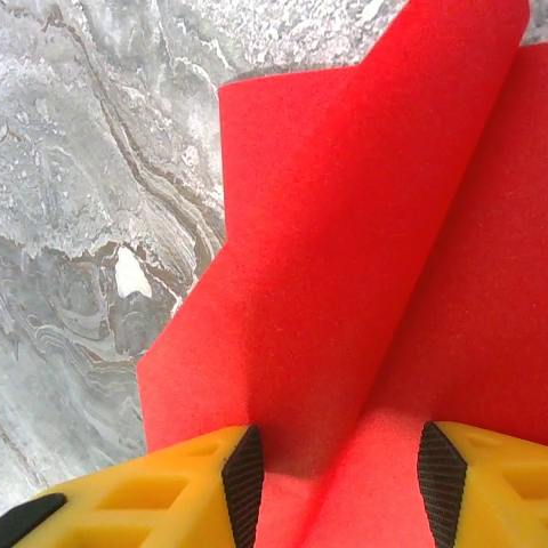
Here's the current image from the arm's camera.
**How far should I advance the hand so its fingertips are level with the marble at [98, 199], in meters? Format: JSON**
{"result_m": 0.082}

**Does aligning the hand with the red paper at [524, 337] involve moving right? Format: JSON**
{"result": true}

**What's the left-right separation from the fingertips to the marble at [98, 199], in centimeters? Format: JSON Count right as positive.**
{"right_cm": -8.5}

